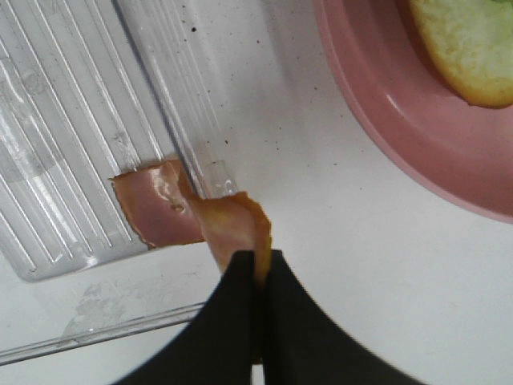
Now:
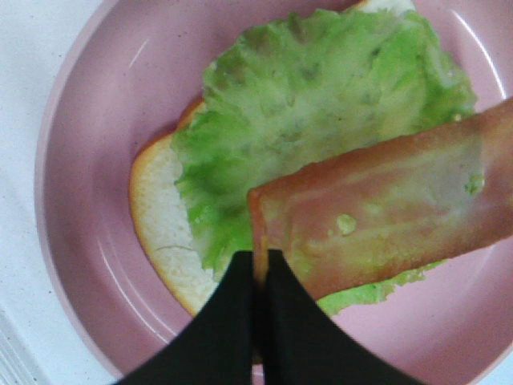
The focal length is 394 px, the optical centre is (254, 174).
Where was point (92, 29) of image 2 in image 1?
out of view
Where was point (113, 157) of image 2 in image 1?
out of view
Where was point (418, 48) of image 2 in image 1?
out of view
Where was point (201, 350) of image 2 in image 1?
on the gripper
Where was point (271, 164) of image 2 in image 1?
out of view
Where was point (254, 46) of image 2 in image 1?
out of view
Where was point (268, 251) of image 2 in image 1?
on the gripper
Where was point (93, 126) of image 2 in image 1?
out of view
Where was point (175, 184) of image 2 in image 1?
out of view
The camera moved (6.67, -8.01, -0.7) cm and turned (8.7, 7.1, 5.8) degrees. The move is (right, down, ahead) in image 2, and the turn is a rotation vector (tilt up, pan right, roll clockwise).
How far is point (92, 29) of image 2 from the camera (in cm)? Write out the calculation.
Same point in image 1: out of view, so can't triangulate
Depth by eye ~ 12.6 cm
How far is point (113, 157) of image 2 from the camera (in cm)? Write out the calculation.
Same point in image 1: out of view, so can't triangulate
Depth by eye ~ 15.7 cm
